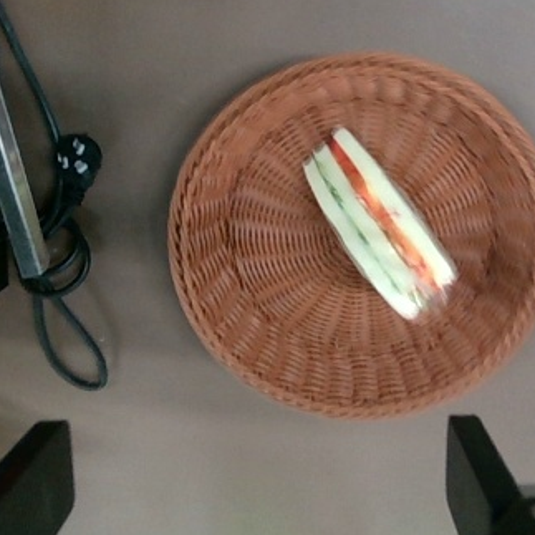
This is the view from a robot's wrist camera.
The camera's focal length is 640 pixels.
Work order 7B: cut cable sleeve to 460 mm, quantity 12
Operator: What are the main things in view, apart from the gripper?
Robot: A basket, a sandwich, and a black cable with a plug
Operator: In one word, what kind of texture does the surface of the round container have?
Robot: Woven
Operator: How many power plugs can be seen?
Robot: There is one power plug.
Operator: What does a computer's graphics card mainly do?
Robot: It produces the images that are shown on the screen.
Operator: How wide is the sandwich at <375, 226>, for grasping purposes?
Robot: 2.2 inches
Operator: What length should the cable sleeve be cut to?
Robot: 460 mm
